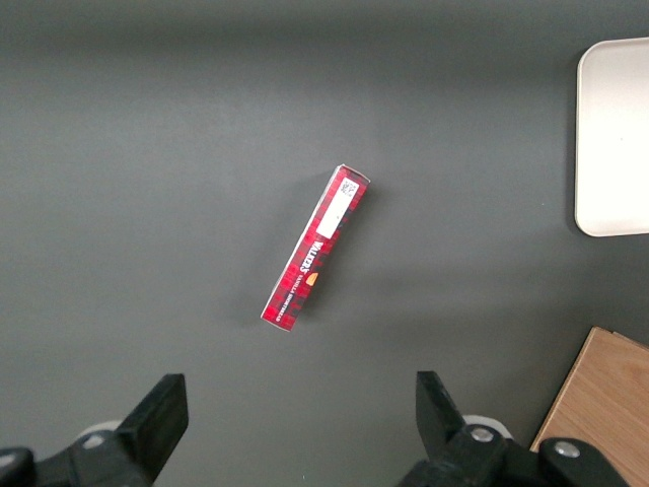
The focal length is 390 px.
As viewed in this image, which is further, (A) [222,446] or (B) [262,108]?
(A) [222,446]

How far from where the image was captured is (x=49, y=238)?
21.95 inches

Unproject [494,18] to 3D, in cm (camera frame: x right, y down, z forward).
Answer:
(22.1, -30.5, 51.8)

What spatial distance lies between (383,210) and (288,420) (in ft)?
1.148

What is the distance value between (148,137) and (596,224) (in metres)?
0.642

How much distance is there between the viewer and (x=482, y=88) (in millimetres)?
531

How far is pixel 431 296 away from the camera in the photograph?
0.573m

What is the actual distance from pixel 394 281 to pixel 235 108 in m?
0.328

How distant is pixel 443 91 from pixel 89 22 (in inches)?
18.83

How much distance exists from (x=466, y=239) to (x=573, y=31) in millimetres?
308

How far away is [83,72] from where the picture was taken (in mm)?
524

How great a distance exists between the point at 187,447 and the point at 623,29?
869 millimetres

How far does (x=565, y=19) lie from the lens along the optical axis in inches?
20.53

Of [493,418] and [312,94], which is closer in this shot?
[312,94]

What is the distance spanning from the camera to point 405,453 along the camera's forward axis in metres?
0.620

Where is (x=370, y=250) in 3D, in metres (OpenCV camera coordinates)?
(0.062, 0.002, 0.564)

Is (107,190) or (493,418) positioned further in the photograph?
(493,418)

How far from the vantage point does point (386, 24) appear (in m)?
0.518

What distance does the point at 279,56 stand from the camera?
0.524m

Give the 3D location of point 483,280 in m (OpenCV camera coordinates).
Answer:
(0.226, 0.046, 0.569)

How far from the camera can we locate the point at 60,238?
55.7 cm
